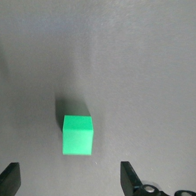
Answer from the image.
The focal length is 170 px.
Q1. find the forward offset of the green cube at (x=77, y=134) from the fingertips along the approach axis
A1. Along where the gripper points, the separation between its tips and the green cube at (x=77, y=134) is 0.032 metres.

